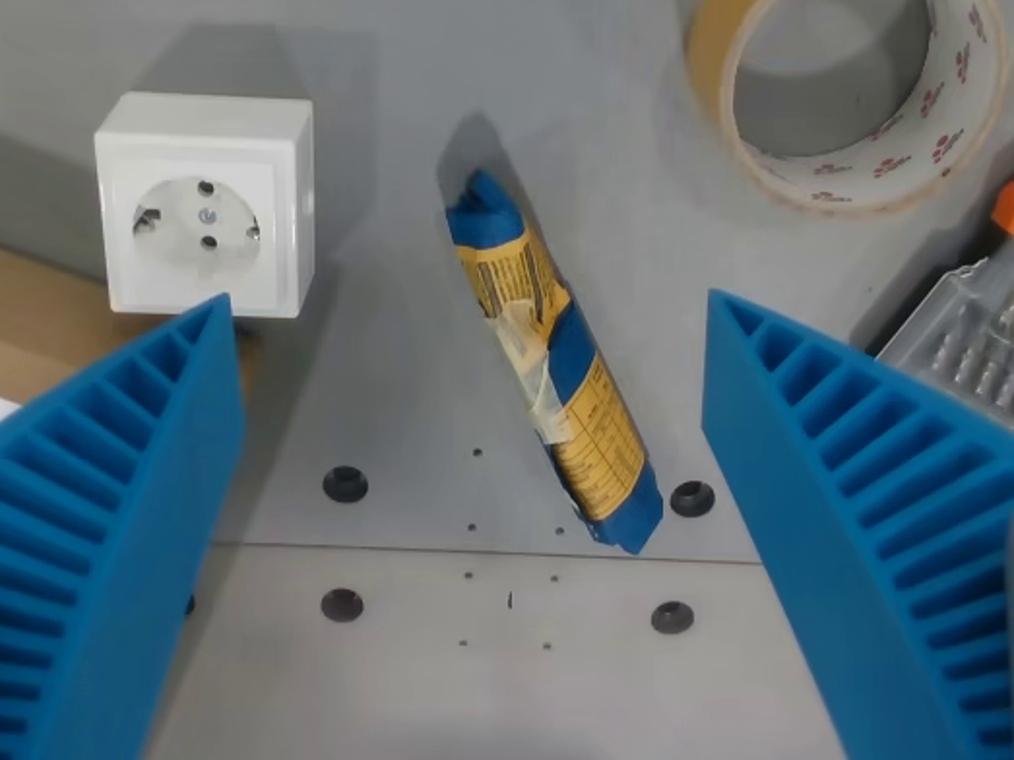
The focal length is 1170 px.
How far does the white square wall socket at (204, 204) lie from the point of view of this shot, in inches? roughly 15.0 in
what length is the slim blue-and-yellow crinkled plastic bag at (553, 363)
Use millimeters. roughly 155 mm
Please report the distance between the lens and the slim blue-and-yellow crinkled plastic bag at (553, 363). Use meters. roughly 0.412 m
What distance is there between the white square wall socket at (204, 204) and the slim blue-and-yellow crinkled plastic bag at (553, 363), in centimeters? roughly 13.1 cm
